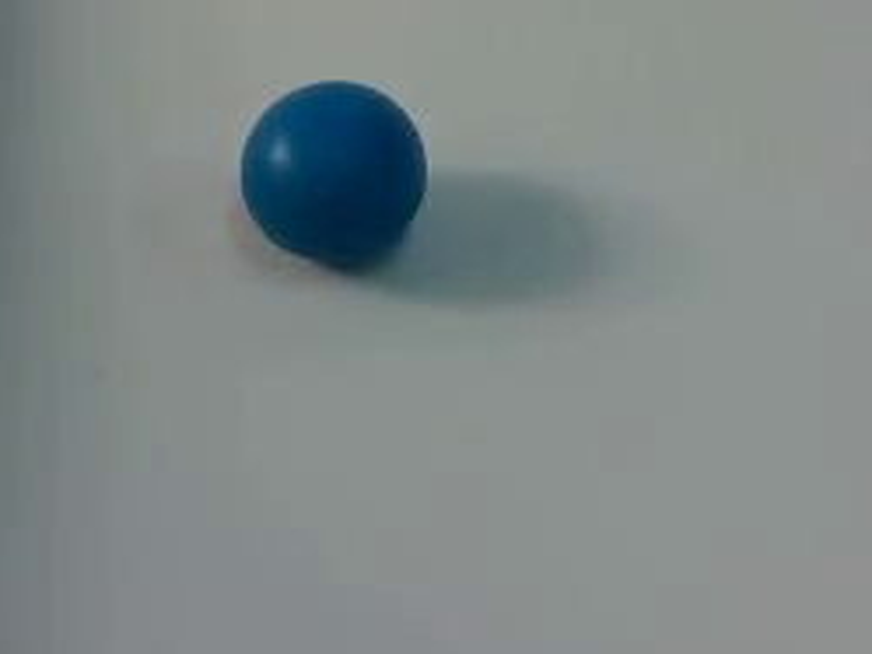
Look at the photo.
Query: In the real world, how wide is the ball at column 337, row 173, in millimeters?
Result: 44
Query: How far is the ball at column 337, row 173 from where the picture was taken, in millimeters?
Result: 490
